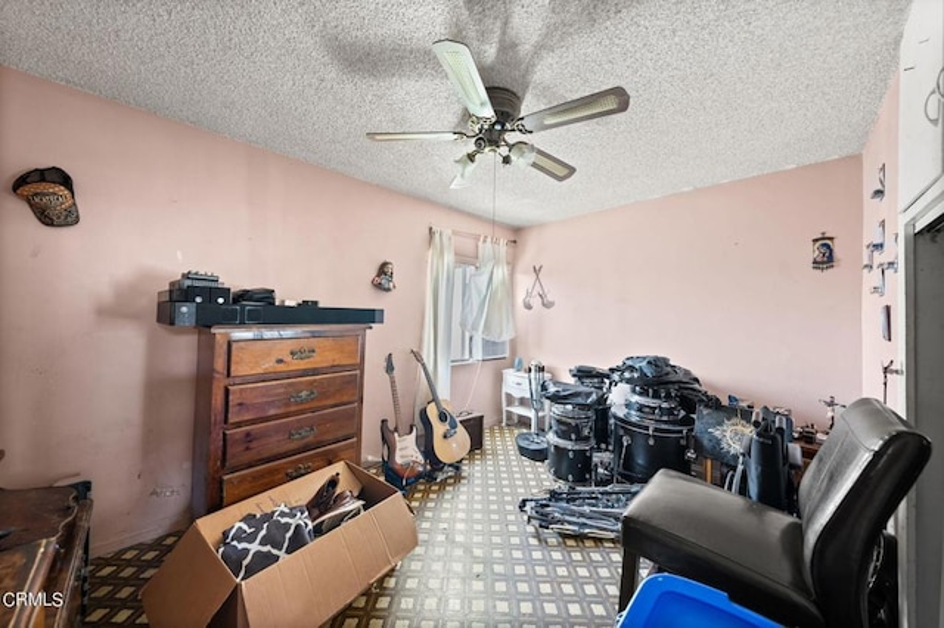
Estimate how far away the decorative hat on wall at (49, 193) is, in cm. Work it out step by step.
Edge pixels: (12, 192), (75, 192)
Actual span ≈ 28.4 cm
Apparent span = 75 − 12 = 63 px
Focal length ≈ 340 px
Depth = focal length × actual span / apparent span = 340 × 28.4 / 63 = 153.3 cm
